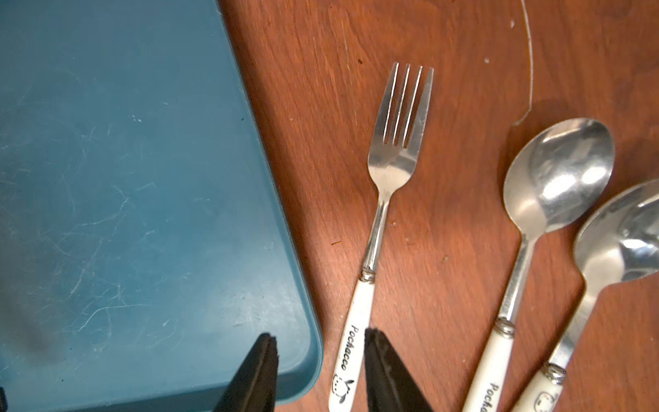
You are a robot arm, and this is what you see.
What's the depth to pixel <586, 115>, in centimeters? 11.8 centimeters from the camera.
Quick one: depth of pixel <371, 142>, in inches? Its depth is about 5.3 inches.
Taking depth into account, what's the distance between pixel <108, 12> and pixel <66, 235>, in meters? Best guess: 0.126 meters.
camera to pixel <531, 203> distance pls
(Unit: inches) It's about 4.7 inches away.
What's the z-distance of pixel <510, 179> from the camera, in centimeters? I'd estimate 12.2 centimeters.
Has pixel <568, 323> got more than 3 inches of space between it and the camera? Yep.
